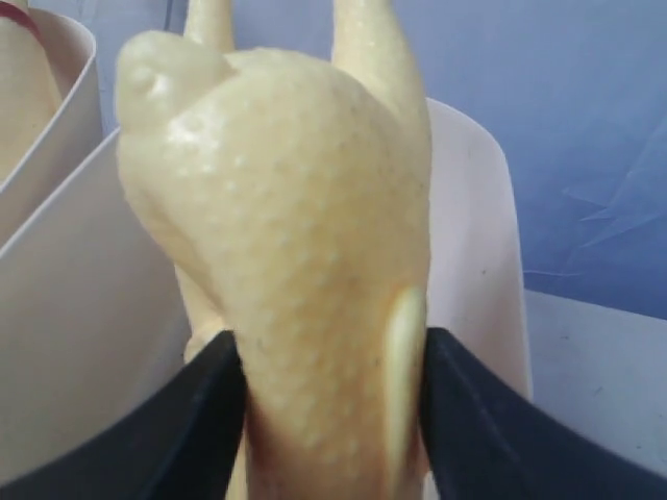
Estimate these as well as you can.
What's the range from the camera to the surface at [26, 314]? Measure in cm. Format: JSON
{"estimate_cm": 17.7}
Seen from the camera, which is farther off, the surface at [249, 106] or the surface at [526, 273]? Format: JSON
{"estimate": "surface at [526, 273]"}
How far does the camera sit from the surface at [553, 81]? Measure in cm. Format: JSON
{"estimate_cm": 41.5}
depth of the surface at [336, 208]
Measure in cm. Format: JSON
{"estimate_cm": 9.1}
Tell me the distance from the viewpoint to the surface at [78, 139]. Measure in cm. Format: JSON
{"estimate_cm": 24.5}
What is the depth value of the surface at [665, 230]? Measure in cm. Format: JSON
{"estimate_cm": 48.7}
